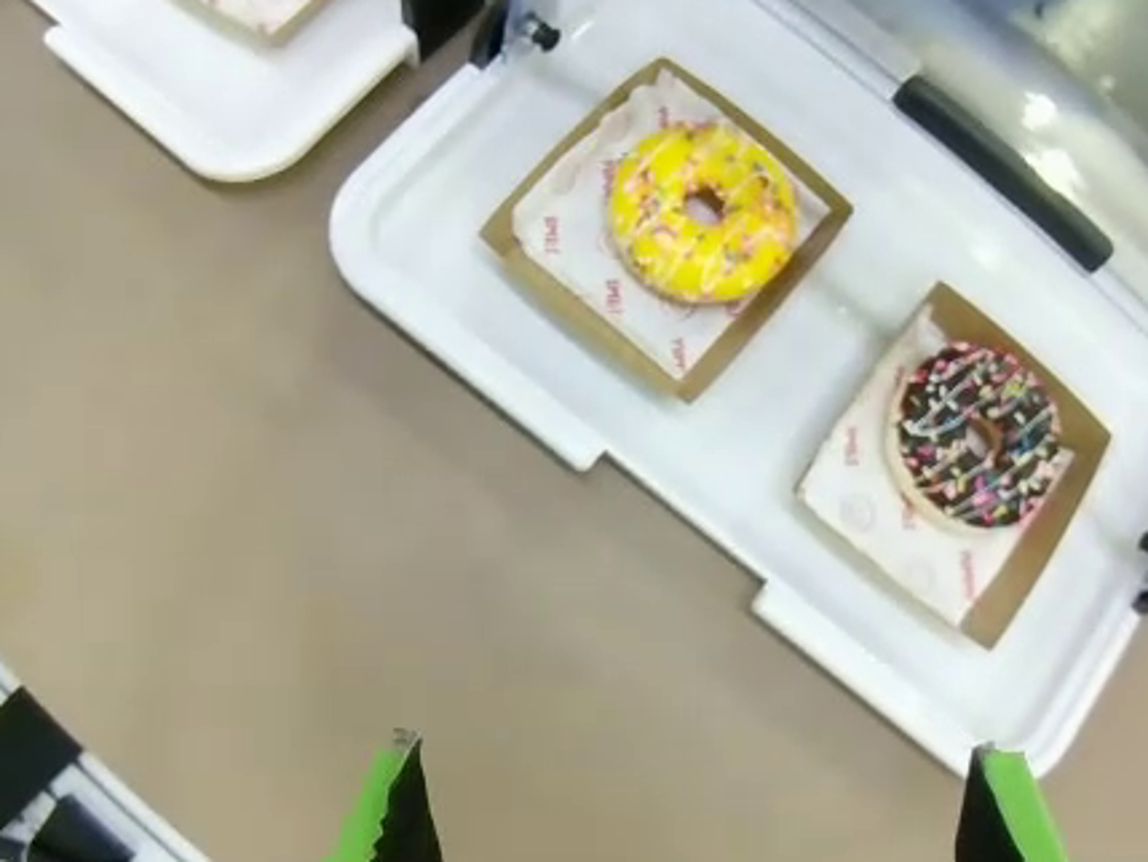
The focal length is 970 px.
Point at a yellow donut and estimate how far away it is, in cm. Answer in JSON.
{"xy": [721, 255], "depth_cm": 44.8}
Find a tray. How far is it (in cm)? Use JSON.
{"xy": [726, 459], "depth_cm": 46.8}
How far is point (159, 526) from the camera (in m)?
0.424
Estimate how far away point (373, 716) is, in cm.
43.0
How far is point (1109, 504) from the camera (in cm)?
48.4
